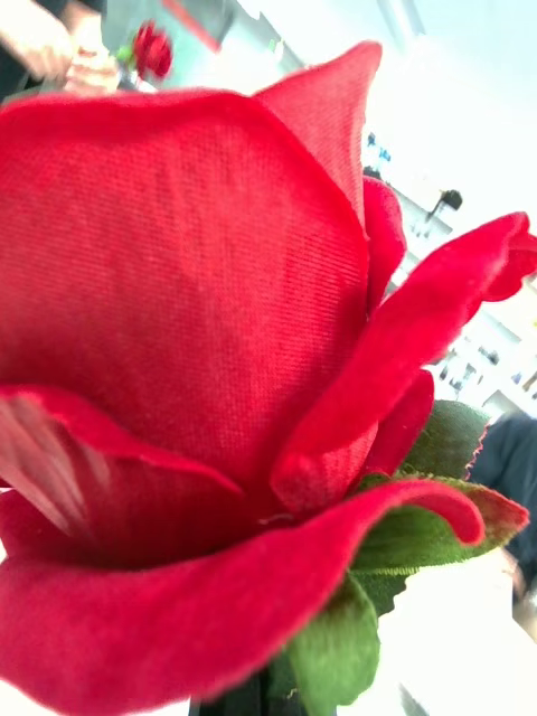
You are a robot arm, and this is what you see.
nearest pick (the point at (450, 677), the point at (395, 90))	point at (450, 677)
